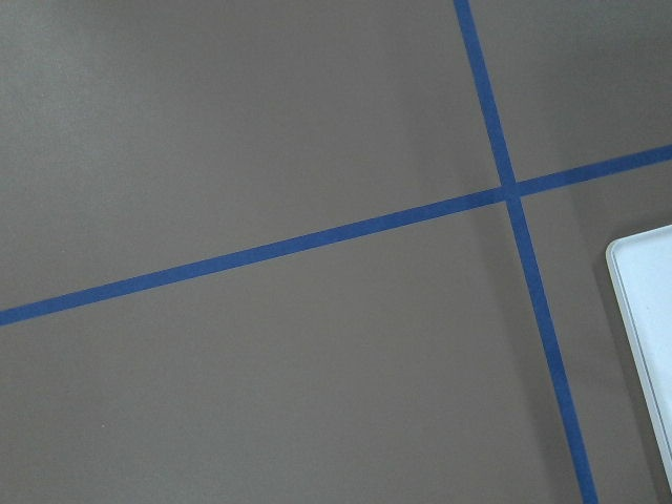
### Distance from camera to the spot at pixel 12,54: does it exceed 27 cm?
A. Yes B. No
A.

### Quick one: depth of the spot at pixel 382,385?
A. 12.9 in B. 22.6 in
A.

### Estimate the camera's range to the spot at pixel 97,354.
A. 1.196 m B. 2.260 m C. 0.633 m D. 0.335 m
D.

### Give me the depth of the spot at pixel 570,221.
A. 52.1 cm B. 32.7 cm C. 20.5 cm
B.

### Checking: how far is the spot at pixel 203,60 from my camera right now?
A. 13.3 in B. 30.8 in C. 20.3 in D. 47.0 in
A.

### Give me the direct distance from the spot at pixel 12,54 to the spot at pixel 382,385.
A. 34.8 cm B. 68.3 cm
A.

